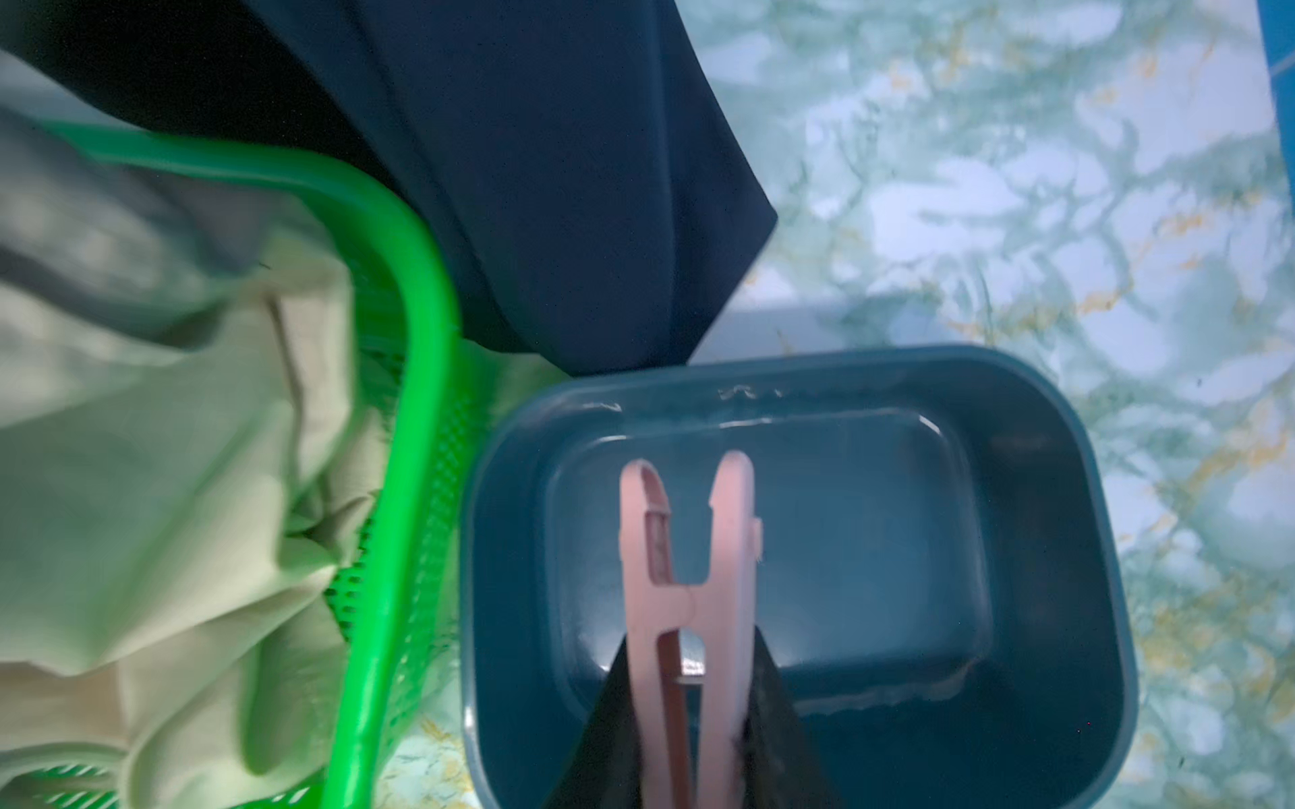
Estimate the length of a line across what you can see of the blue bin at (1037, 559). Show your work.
True size ≈ 24.8 cm
Edges: (464, 577), (1120, 577)
Apparent size = 1120 - 464 = 656 px
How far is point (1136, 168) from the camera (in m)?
0.273
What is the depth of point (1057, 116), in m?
0.277
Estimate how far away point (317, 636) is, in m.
0.202
